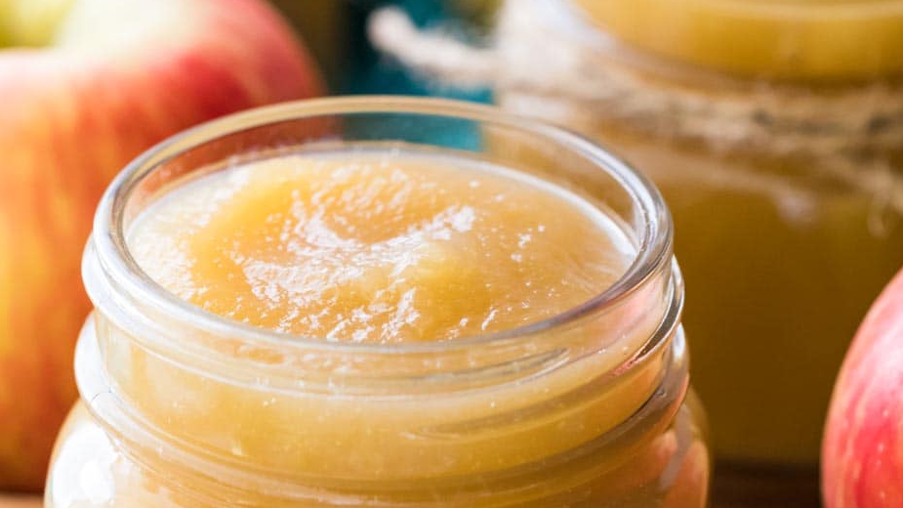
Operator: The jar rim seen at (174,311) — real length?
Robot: 6.5cm
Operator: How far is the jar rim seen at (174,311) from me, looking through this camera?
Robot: 35.6cm
